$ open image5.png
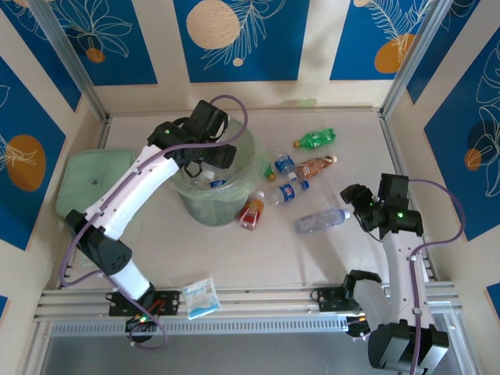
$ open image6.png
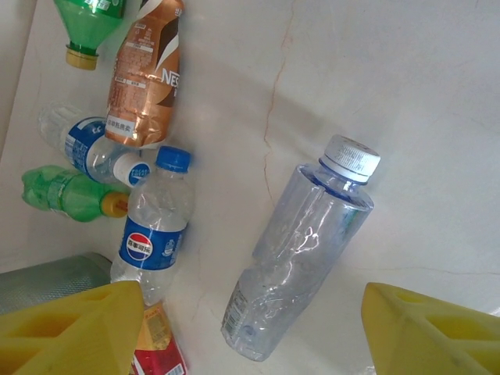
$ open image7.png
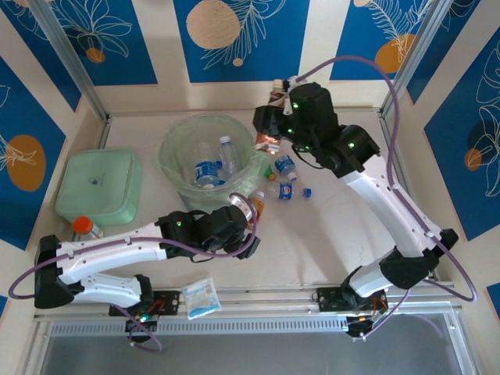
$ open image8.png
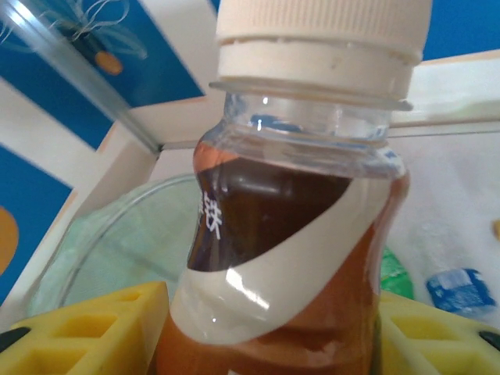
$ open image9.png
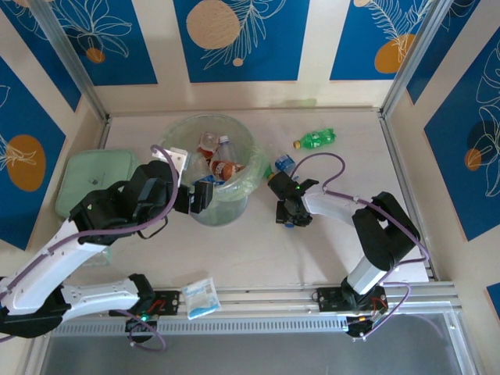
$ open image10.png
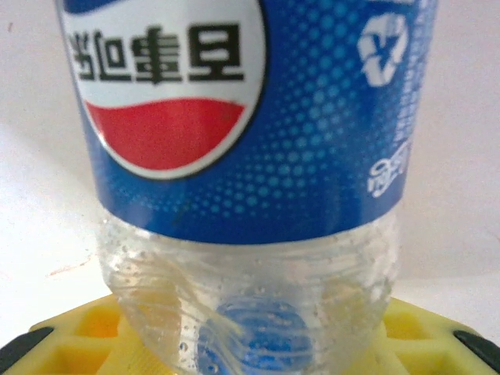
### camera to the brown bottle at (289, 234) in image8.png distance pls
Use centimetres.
approximately 6.0 cm

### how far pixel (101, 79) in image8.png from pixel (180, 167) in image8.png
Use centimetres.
approximately 28.4 cm

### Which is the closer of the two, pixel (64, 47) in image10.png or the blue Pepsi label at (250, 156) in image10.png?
the blue Pepsi label at (250, 156) in image10.png

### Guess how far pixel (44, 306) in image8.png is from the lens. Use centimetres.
approximately 30.9 cm

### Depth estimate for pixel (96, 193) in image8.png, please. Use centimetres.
approximately 77.7 cm

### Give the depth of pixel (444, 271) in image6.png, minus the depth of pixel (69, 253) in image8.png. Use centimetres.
-13.4 cm

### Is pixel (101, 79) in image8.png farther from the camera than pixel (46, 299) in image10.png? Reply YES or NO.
YES

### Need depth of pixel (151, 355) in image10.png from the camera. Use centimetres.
approximately 6.2 cm

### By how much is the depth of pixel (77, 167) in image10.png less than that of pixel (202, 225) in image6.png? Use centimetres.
21.5 cm

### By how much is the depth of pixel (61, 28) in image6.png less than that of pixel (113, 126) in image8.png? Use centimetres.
40.5 cm

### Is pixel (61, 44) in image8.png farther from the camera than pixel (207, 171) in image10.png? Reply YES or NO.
YES

